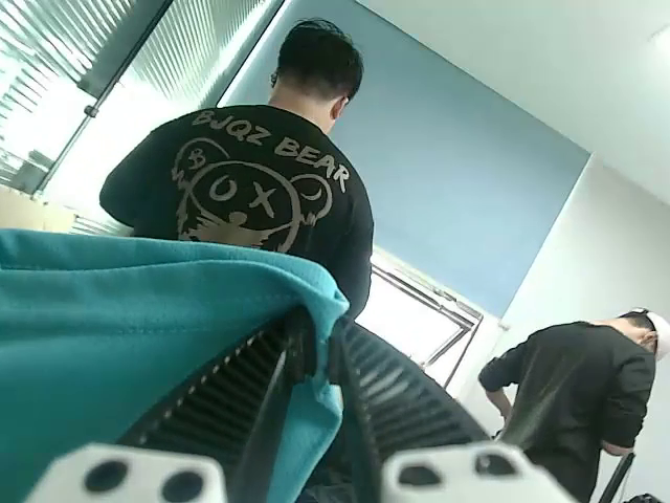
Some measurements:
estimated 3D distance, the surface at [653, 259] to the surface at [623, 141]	0.9 metres.
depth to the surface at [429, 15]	2.6 metres.
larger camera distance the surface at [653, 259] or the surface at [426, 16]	The surface at [653, 259].
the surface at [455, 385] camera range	2.9 metres.
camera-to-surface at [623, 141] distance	2.7 metres.
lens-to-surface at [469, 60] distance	2.7 metres.
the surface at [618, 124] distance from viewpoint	2.6 metres.
